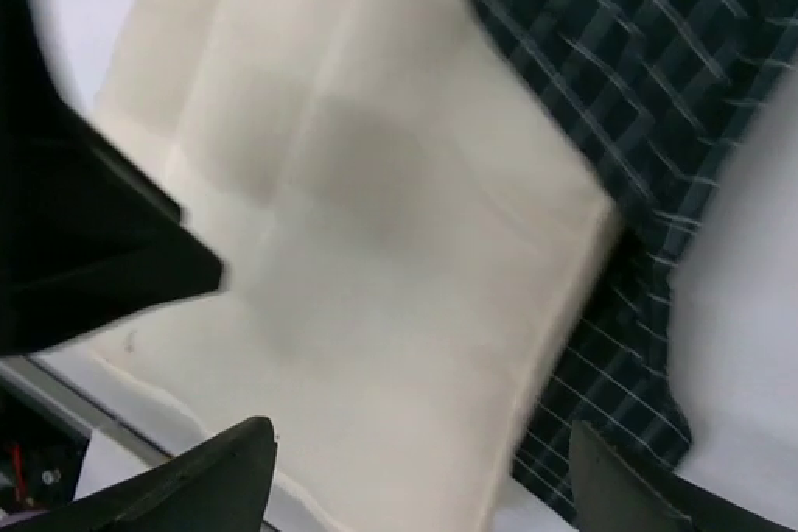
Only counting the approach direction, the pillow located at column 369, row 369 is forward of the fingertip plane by 3.8 inches.
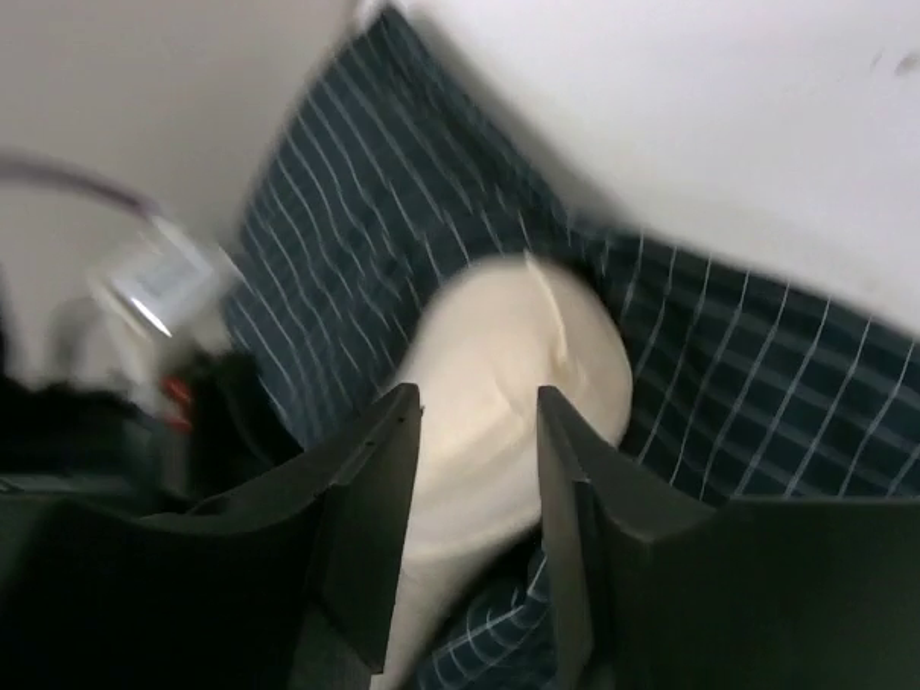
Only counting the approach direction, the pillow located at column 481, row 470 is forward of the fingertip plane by 1.2 inches.
